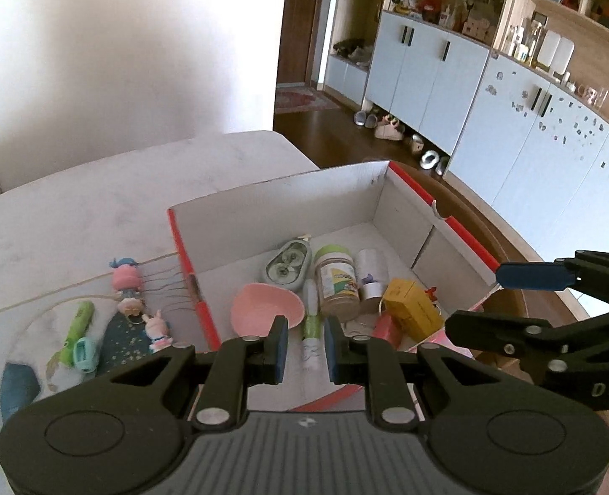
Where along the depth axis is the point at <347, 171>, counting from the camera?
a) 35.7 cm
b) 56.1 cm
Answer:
a
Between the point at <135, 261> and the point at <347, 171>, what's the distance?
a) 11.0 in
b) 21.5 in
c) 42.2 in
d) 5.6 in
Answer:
a
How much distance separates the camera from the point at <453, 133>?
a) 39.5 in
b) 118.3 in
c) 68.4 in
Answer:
c
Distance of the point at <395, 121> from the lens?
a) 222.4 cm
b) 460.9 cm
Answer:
a
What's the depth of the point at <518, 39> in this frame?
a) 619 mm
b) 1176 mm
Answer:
b
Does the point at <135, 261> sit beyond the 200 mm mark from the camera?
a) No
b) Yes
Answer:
b
